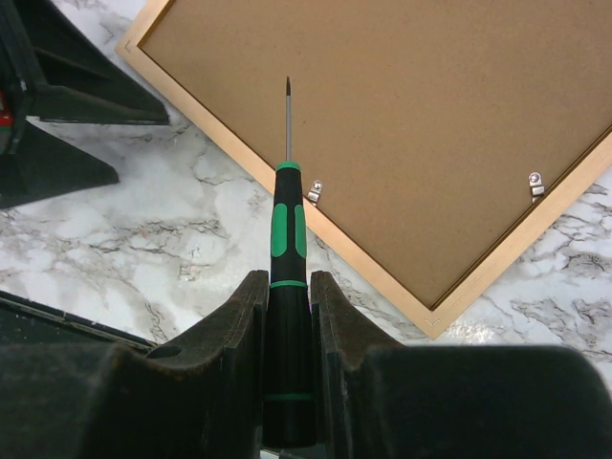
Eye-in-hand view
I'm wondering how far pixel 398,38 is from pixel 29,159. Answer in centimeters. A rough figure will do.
27

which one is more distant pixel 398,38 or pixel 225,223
pixel 225,223

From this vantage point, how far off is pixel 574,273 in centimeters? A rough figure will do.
26

